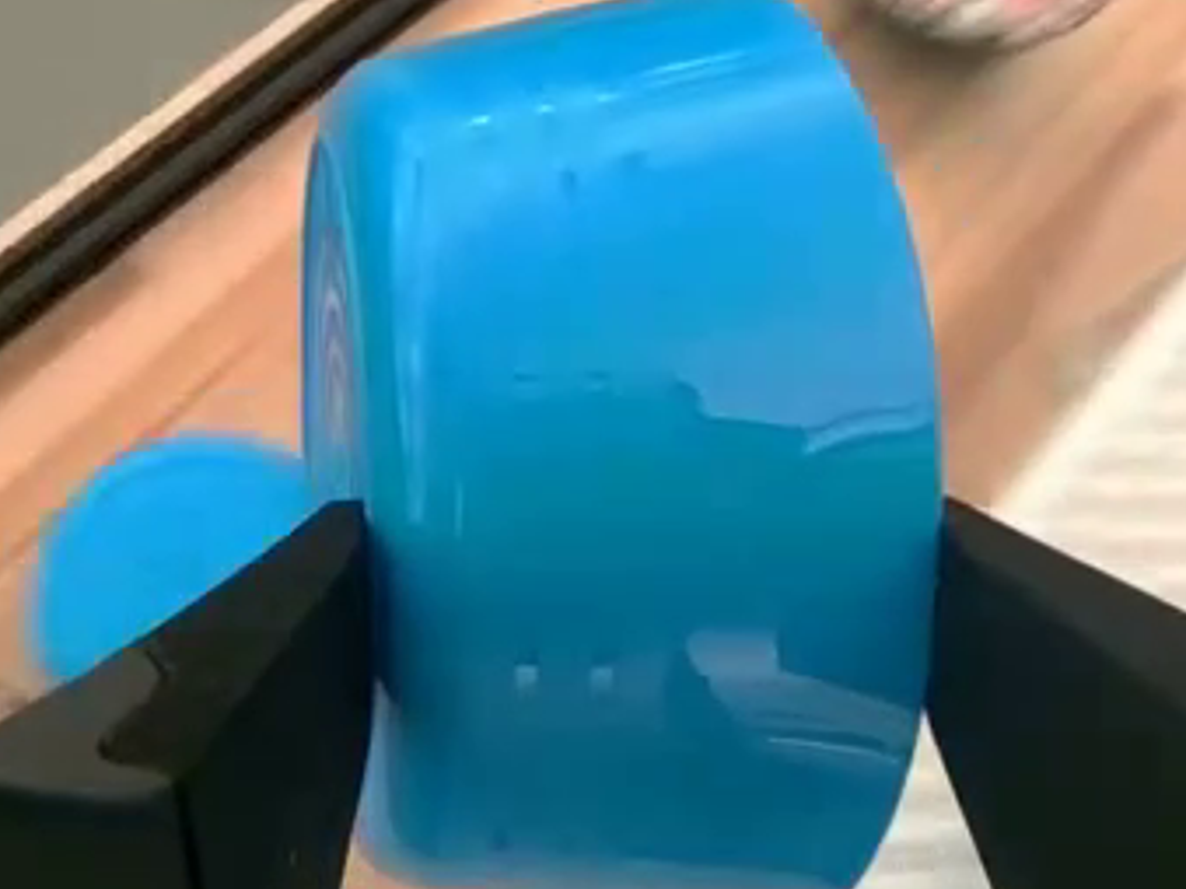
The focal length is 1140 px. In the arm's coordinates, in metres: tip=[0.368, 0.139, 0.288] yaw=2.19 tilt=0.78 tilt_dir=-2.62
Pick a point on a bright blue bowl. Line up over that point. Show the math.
Bright blue bowl: at (631, 428)
Going straight down, the gripper lands at: (656, 562)
Gap right in the picture ≈ -0.005 m
Gap up in the picture ≈ 0.006 m
Picture right, in the arm's axes = (cos(yaw), sin(yaw)) = (cos(2.19), sin(2.19)) = (-0.580, 0.814)
Picture up, in the arm's axes = (-sin(yaw), cos(yaw)) = (-0.814, -0.580)
Move = gap right × picture right + gap up × picture up = -0.005 × (-0.580, 0.814) + 0.006 × (-0.814, -0.580) = (-0.002, -0.008) m
Goal = tip + move = (0.368, 0.139) + (-0.002, -0.008) = (0.366, 0.131) m
Distance to move = √((-0.002)² + (-0.008)²) = 0.008 m
Lined up before the move (within 0.02 m)? 0.008 < 0.02, so yes
